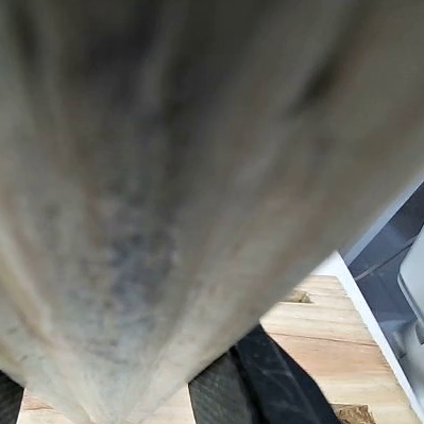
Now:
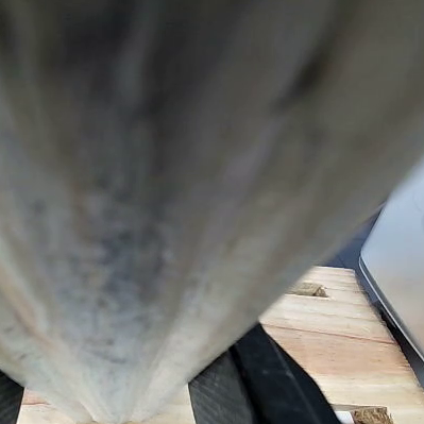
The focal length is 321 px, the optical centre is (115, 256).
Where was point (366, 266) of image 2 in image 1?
[401, 278]
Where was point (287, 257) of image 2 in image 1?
on the gripper
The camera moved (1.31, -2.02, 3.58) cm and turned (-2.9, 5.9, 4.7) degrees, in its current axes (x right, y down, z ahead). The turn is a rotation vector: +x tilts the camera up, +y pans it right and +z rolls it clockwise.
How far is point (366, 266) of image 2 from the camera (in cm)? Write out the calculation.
Same point in image 1: (401, 278)
Lens distortion: small
With the camera's turn undone = (401, 278) rotated by (2.9, -5.9, -4.7) degrees = (347, 240)
Disparity in y = 240 - 266 = -26 px
Pixels from centre = 240 - 256 = -16 px
Depth = (focal length · move down - pixels from centre · move ahead) / disparity = (321 · (-2.02) - (-16) · 3.58) / (-26) = (-648.42 - (-57.28)) / (-26) = -591.14 / (-26) = 22.7 cm
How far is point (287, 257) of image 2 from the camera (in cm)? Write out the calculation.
Same point in image 1: it moves with the camera, so can't triangulate
Estimated depth ≈ 4.8 cm
